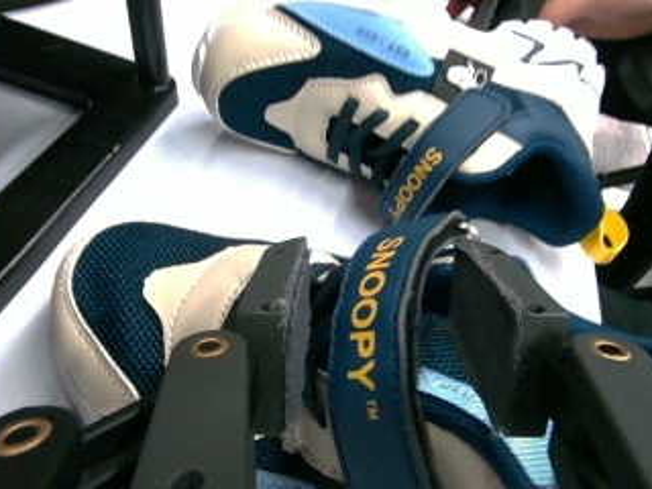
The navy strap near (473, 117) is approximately 2.0 cm in width.
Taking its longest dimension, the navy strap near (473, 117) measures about 7.4 cm.
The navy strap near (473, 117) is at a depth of 18.7 cm.
